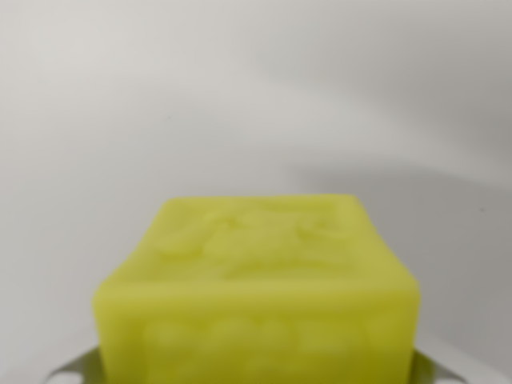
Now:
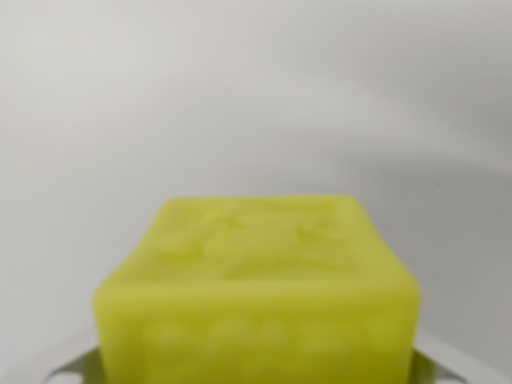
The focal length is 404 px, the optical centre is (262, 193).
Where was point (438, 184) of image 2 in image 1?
[480, 210]
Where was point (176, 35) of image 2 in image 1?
[152, 23]
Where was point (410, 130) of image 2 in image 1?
[448, 143]
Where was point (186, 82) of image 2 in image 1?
[165, 83]
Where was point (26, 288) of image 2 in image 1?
out of view
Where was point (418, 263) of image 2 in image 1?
[453, 305]
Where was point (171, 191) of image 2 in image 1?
[149, 218]
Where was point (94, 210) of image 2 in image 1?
[53, 242]
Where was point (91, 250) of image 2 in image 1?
[52, 290]
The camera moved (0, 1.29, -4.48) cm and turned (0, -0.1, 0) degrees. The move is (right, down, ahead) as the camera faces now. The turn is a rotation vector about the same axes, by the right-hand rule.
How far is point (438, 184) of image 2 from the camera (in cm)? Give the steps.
In image 1: (480, 210)
Lens distortion: small
With the camera's turn undone = (480, 210) rotated by (0, 0.1, 0) degrees = (481, 210)
Disparity in x = 481 - 438 = 43 px
Pixels from centre = 481 - 262 = 219 px
Depth = (focal length × move right - pixels from centre × move ahead) / disparity = (404 × 0 - 219 × (-4.48)) / 43 = (0 - (-981.12)) / 43 = 981.12 / 43 = 22.8 cm
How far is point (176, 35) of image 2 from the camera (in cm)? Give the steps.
In image 1: (152, 23)
Lens distortion: small
With the camera's turn undone = (152, 23) rotated by (0, 0.1, 0) degrees = (153, 23)
Disparity in x = 153 - 176 = -23 px
Pixels from centre = 153 - 262 = -109 px
Depth = (focal length × move right - pixels from centre × move ahead) / disparity = (404 × 0 - (-109) × (-4.48)) / (-23) = (0 - 488.32) / (-23) = -488.32 / (-23) = 21.2 cm
